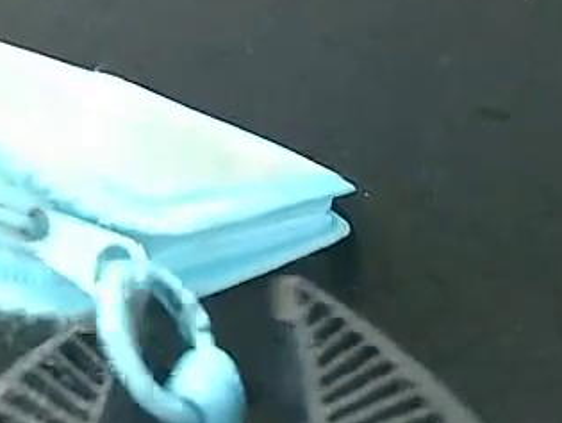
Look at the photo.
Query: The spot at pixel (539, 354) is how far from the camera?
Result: 267 millimeters.
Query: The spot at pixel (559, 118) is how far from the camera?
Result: 334 millimeters.
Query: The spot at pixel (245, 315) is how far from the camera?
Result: 265 millimeters.
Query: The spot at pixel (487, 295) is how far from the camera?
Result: 279 millimeters.
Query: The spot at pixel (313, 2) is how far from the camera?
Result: 371 millimeters.
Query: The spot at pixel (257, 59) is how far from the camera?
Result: 345 millimeters.
